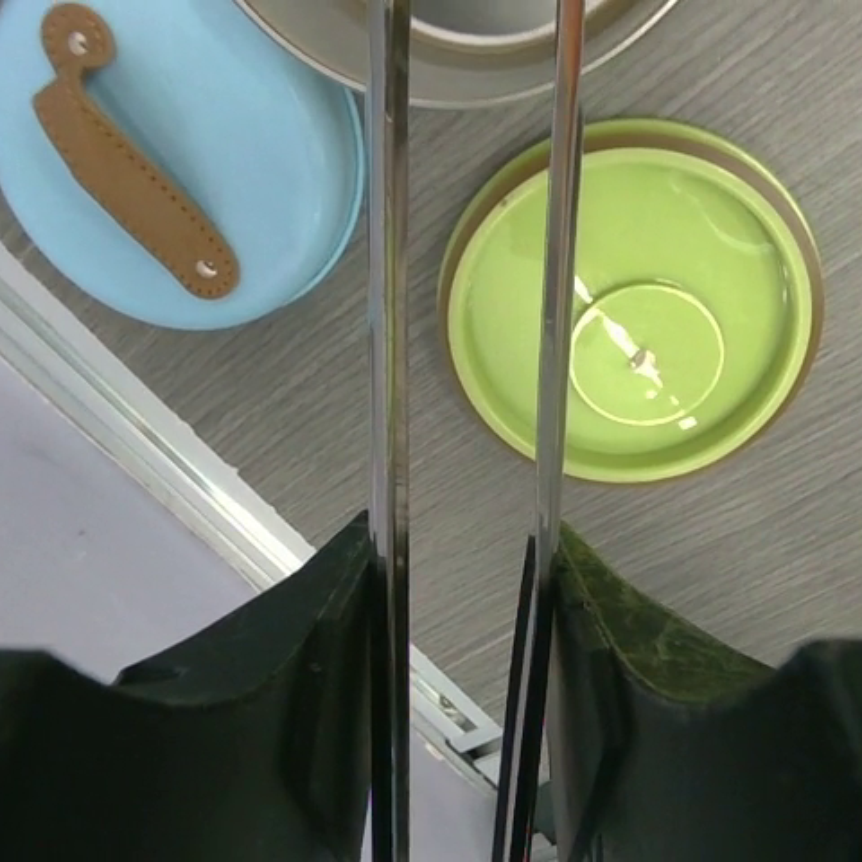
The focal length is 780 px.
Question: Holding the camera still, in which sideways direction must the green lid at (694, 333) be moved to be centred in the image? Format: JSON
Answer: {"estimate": "left"}

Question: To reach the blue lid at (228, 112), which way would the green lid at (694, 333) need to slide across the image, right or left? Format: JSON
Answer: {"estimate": "left"}

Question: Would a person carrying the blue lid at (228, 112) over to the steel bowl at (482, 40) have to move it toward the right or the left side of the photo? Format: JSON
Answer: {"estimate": "right"}

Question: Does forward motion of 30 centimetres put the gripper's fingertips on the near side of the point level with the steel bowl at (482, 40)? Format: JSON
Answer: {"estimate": false}

